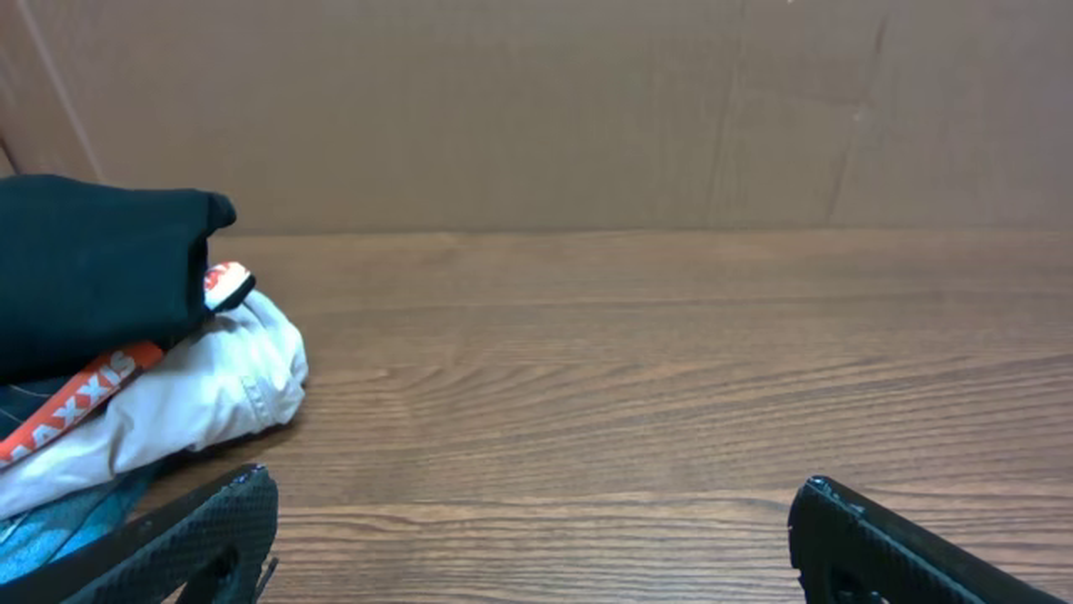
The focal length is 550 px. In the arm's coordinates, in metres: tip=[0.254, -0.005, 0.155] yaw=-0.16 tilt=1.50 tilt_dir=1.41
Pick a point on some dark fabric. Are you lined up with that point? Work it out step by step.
Dark fabric: at (103, 244)
Spot straight below the gripper: below the image
Offset right in the image ≈ -0.197 m
Offset up in the image ≈ 0.161 m
Image right, in the arm's axes = (cos(yaw), sin(yaw)) = (cos(-0.16), sin(-0.16)) = (0.987, -0.159)
Image up, in the arm's axes = (-sin(yaw), cos(yaw)) = (0.159, 0.987)
Move = offset right × image right + offset up × image up = -0.197 × (0.987, -0.159) + 0.161 × (0.159, 0.987) = (-0.169, 0.190) m
Target = tip + move = (0.254, -0.005) + (-0.169, 0.190) = (0.085, 0.185) m
Distance to move = √((-0.169)² + 0.190²) = 0.254 m
Lined up (within 0.02 m)? 0.254 ≥ 0.02, so no
